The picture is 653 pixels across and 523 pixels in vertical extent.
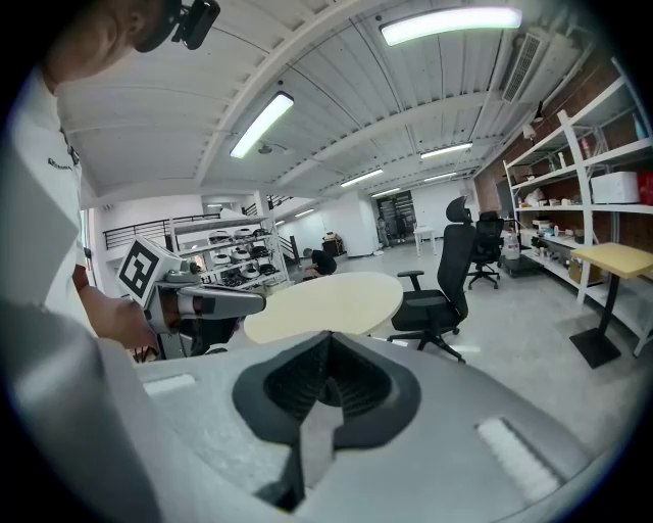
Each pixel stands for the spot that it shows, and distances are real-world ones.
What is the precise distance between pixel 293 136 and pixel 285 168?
3.441 feet

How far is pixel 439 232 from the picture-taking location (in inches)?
201.24

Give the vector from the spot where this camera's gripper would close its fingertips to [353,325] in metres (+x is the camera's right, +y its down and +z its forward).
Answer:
(0.089, 0.200, 0.441)

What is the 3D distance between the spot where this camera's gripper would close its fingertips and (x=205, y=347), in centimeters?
18.3

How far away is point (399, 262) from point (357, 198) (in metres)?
2.618

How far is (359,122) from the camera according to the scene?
196.0 centimetres

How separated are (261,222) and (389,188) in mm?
4641

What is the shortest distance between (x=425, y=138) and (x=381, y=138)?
1109mm

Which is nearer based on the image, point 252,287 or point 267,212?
point 252,287

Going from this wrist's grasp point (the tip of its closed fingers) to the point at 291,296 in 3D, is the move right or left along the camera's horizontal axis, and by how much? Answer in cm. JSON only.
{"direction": "left", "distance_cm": 27.5}

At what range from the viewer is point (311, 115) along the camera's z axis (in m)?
1.675

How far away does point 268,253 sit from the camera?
2884 mm

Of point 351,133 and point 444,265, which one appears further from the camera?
point 351,133

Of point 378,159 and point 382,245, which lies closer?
point 378,159

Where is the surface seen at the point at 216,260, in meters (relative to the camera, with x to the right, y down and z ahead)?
(-1.881, 0.045, 2.167)

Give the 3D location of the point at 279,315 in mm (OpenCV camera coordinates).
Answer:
(-282, 304, 767)

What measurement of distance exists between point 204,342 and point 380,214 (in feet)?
20.653

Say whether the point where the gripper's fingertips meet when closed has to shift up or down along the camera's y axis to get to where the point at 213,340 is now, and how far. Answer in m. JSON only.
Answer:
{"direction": "down", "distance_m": 0.058}

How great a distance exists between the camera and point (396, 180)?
5096 millimetres

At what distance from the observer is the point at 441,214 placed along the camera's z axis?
4.927m

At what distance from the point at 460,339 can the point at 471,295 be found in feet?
2.902

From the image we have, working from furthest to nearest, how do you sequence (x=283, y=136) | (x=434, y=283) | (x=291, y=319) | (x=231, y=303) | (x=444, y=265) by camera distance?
(x=434, y=283), (x=283, y=136), (x=444, y=265), (x=291, y=319), (x=231, y=303)

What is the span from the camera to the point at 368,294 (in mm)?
796

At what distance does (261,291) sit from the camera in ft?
8.898

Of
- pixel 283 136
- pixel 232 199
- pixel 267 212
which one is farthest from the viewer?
pixel 232 199

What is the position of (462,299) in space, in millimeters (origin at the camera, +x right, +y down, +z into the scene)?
(812, 258, 765)

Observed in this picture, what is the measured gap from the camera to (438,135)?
2360mm
